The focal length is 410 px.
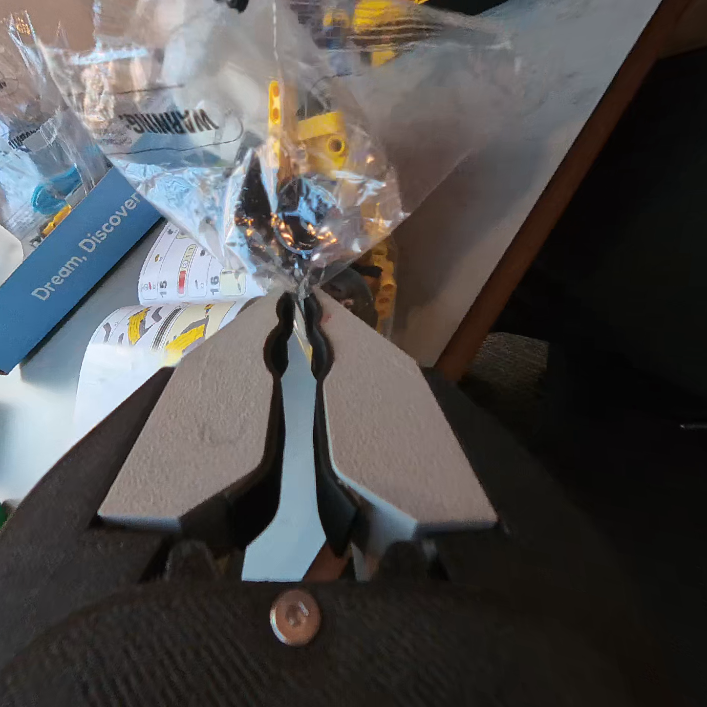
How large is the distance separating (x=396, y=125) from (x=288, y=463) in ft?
0.505

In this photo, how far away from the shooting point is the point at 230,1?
12.9 centimetres

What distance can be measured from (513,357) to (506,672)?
86.0 centimetres

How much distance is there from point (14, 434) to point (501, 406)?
76.0 cm

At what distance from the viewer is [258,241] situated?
124 millimetres

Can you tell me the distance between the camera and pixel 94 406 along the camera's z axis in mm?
242

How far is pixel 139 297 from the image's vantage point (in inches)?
11.39

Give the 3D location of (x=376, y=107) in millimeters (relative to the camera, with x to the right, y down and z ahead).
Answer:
(9, -112, 183)

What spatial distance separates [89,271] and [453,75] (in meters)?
0.303

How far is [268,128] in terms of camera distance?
0.407 feet

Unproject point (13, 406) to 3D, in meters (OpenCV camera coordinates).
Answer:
(-0.291, 0.045, 0.320)

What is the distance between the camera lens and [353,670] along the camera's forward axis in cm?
4.8

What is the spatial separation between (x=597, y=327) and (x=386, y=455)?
0.862ft

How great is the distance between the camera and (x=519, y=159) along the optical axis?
201 millimetres

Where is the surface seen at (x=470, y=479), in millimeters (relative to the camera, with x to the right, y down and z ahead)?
(19, 21, 75)

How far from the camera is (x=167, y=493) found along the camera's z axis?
2.60 inches

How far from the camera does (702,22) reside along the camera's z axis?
953 millimetres

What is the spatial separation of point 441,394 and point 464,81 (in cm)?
16.6
